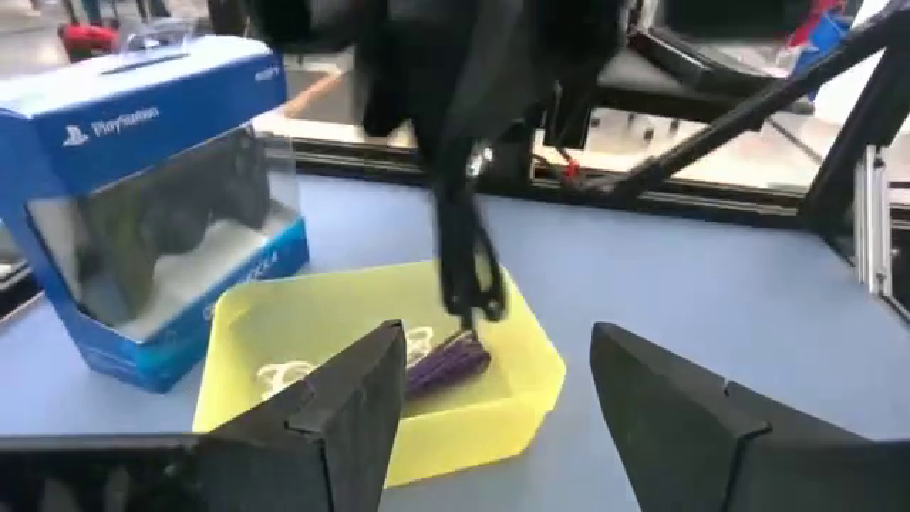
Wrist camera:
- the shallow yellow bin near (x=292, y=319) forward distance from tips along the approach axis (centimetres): 21.0
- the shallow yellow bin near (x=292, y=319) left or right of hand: left
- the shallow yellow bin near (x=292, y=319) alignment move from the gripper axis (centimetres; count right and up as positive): [-13.5, -10.3]
